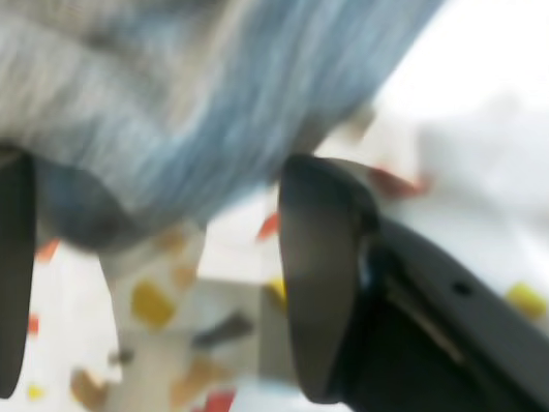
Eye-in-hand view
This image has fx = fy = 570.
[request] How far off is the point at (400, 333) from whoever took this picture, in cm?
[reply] 8.3 centimetres
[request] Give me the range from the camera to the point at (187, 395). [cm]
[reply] 14.5 centimetres
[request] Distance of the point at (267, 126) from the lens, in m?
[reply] 0.110 metres
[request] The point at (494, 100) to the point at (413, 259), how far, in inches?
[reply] 1.9 inches
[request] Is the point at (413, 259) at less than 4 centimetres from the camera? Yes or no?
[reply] no
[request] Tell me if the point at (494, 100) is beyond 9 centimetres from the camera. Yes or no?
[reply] yes
